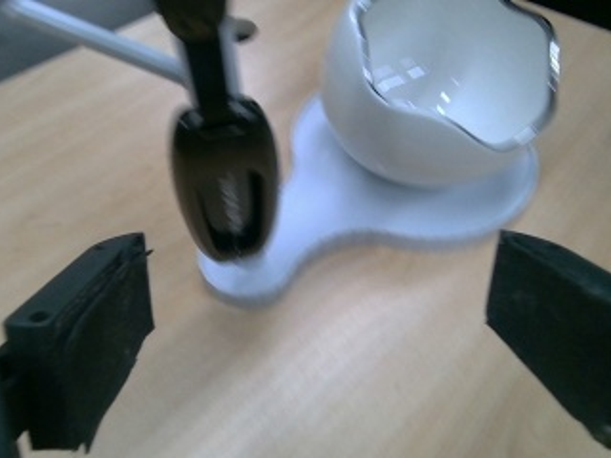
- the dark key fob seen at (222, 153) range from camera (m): 0.148
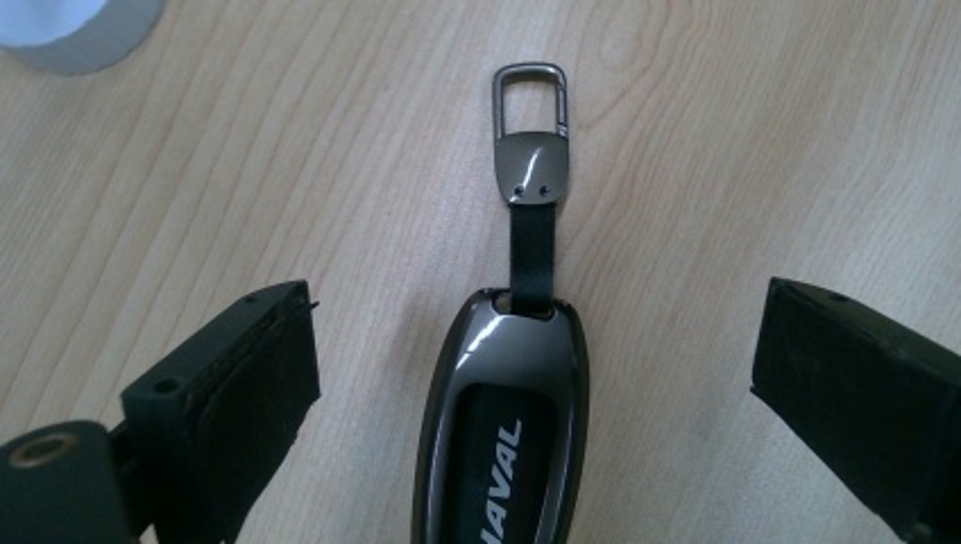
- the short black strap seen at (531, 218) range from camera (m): 0.132
